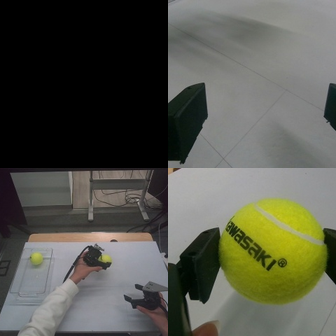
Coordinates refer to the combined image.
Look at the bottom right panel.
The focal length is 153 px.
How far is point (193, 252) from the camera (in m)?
0.078
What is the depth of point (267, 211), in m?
0.088
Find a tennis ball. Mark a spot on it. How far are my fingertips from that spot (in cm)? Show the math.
Where the fingertips would meet: at (267, 245), depth: about 10.8 cm
Tennis ball: at (273, 250), depth: about 8.2 cm
Ahead = object depth - fingertip depth = 8.2 - 10.8 = -2.6 cm
Right of the fingertips: about 0.2 cm
Down from the fingertips: about 0.4 cm
Straight-line distance = sqrt(ahead^2 + right^2 + down^2) = sqrt((-2.6)^2 + 0.2^2 + 0.4^2) = 2.6 cm
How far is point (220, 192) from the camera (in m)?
0.233
